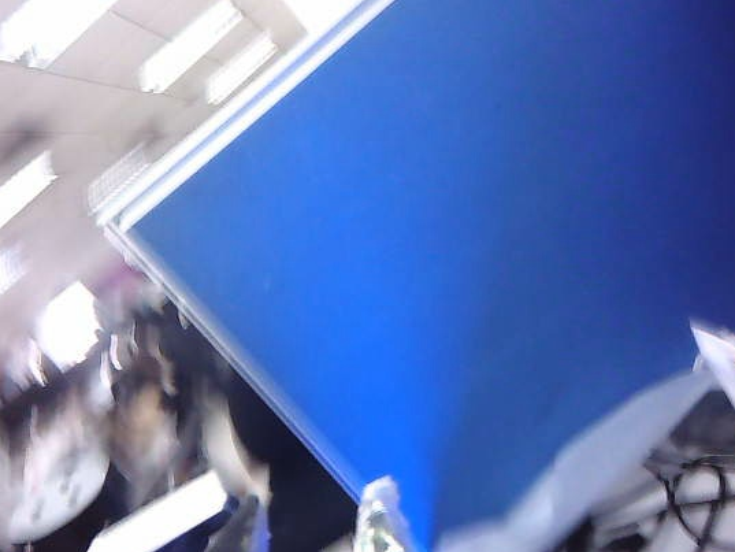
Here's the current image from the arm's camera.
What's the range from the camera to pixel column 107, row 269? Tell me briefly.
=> The depth of pixel column 107, row 269 is 172.0in.
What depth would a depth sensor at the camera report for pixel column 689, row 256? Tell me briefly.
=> Looking through the camera, pixel column 689, row 256 is about 21.4in away.
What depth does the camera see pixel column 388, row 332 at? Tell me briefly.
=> The distance from the camera to pixel column 388, row 332 is 21.6in.
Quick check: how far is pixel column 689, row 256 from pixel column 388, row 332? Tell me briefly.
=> The actual distance between pixel column 689, row 256 and pixel column 388, row 332 is close to 10.6in.
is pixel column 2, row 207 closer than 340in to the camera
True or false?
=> True.
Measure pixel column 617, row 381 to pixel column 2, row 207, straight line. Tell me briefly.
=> As the crow flies, pixel column 617, row 381 to pixel column 2, row 207 is 177.9in.
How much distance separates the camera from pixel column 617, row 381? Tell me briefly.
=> The distance from the camera to pixel column 617, row 381 is 22.4in.
